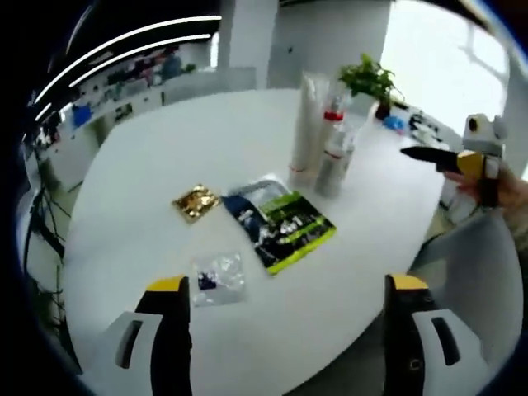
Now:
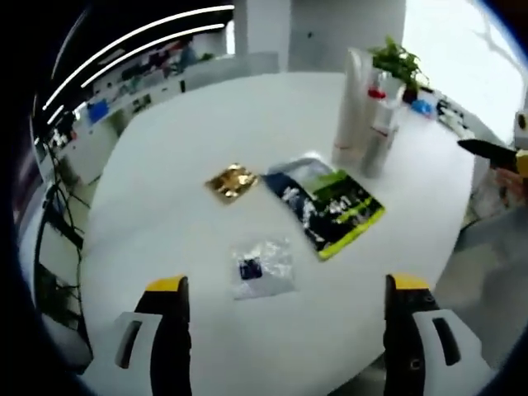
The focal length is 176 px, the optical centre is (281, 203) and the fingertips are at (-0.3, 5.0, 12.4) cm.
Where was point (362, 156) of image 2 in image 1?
[316, 178]
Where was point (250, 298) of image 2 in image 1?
[207, 306]
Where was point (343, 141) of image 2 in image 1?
[298, 164]
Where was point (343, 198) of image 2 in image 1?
[295, 219]
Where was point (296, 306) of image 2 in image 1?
[247, 315]
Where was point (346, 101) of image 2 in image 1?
[300, 125]
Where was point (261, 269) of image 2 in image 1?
[215, 281]
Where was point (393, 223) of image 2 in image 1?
[345, 241]
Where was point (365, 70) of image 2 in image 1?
[321, 94]
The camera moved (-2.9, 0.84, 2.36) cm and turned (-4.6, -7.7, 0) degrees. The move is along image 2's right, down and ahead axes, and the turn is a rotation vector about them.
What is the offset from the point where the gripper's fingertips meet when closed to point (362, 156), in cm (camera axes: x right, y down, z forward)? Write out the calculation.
In image 1: (316, 178)
Lens distortion: too large to triangulate
Depth ≈ 25.3 cm
Right of the camera ≈ 13.1 cm
Down from the camera ≈ -7.5 cm
From the fingertips = (right, down, depth) - fingertips = (13.1, -7.5, 25.3) - (-0.3, 5.0, 12.4) = (13.4, -12.5, 12.9) cm
Between the fingers? no
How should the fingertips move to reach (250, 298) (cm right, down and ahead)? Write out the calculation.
In image 1: (207, 306)
Lens distortion: too large to triangulate
Depth ≈ 15.0 cm
Right of the camera ≈ -3.0 cm
Down from the camera ≈ 9.2 cm
From the fingertips = (right, down, depth) - fingertips = (-3.0, 9.2, 15.0) - (-0.3, 5.0, 12.4) = (-2.7, 4.2, 2.6) cm
Between the fingers? no
